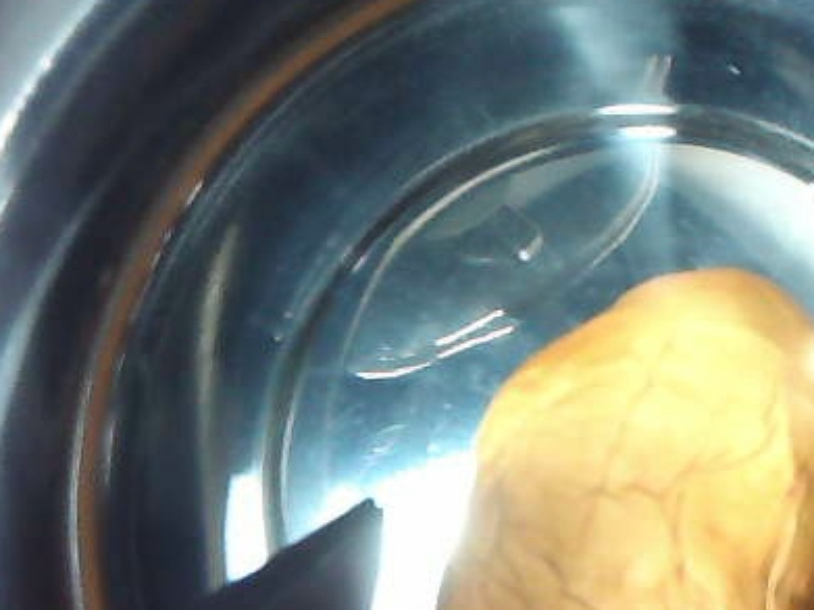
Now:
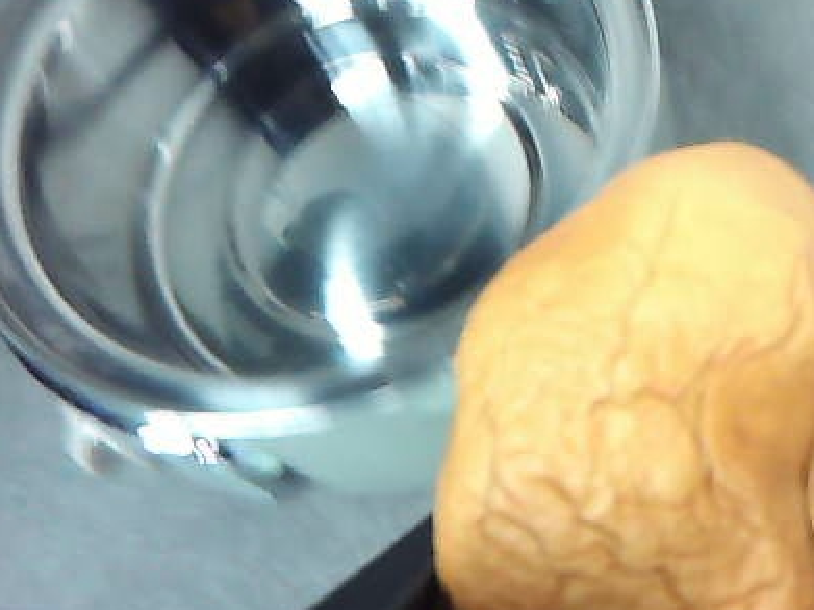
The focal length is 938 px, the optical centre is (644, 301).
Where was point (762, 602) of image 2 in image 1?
moved
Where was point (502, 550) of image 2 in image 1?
moved
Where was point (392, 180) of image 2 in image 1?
hidden
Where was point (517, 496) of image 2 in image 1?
moved
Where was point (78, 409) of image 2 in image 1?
out of view
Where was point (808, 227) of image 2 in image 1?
moved
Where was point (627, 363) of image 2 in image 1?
moved
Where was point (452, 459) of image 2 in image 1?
moved
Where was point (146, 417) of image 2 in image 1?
out of view
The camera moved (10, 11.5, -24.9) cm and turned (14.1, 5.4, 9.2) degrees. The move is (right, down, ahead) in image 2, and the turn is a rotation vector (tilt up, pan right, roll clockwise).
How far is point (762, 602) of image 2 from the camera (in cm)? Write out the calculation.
Same point in image 1: it moved, so can't triangulate
Estimated depth ≈ 9.0 cm
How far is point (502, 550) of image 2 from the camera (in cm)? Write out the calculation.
Same point in image 1: it moved, so can't triangulate
Estimated depth ≈ 9.4 cm
